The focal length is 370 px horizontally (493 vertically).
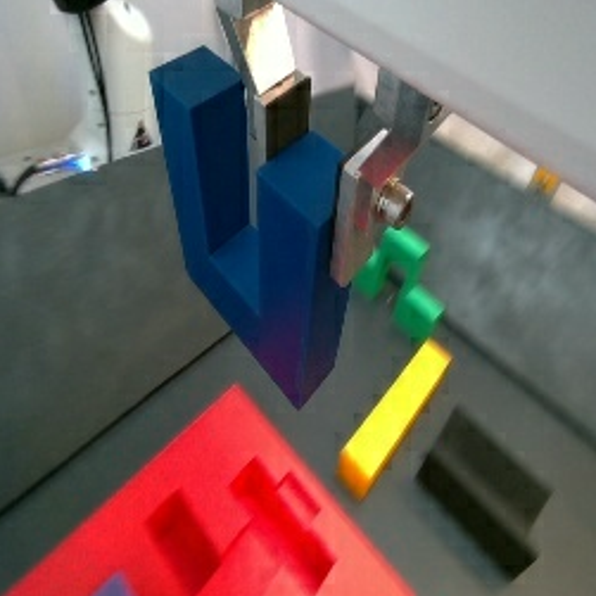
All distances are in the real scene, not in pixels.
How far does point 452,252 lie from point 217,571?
0.514 metres

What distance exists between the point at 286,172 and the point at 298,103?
0.063ft

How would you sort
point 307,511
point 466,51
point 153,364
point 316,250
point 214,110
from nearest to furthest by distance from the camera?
point 466,51 → point 316,250 → point 214,110 → point 307,511 → point 153,364

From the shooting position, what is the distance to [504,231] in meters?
0.602

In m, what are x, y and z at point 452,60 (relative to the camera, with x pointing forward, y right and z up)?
(0.067, 0.028, 0.032)

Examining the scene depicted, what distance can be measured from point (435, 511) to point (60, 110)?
829 mm

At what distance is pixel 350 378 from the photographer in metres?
0.517

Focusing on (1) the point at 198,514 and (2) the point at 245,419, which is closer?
(1) the point at 198,514

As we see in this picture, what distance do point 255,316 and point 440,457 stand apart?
31.1 centimetres

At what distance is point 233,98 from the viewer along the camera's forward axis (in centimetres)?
16.2

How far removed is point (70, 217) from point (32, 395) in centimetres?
14.4

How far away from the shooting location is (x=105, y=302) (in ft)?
1.360

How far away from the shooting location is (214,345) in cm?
51.1

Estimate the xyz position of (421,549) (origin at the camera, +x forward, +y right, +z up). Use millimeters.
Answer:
(396, 132, -202)

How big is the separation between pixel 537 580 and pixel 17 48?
3.133ft

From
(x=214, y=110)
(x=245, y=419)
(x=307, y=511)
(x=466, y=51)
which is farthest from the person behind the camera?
(x=245, y=419)

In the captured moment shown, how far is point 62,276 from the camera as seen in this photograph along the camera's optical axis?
38.8 cm

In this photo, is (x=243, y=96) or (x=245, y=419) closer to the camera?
(x=243, y=96)

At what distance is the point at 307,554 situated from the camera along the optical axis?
13.74 inches

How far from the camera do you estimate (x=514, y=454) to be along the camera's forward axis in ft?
1.448

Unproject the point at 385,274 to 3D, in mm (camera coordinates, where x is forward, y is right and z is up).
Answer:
(666, 156, 32)

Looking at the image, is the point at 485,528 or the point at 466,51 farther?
the point at 485,528

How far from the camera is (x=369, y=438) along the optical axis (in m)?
0.421
